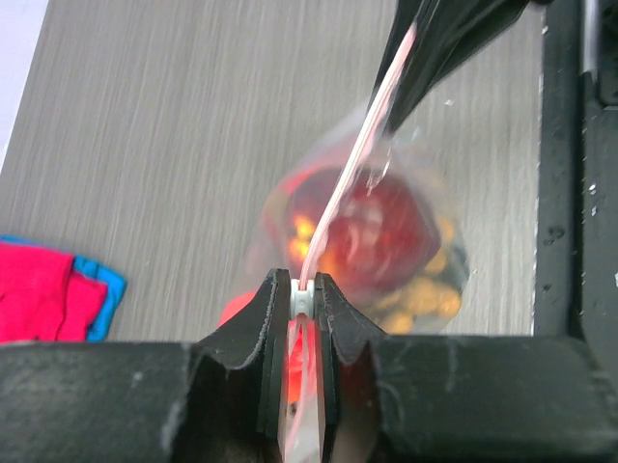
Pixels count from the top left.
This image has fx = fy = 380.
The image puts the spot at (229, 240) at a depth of 45 cm.
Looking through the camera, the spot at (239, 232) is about 45 cm away.
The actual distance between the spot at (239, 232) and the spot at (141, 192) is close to 15 cm.
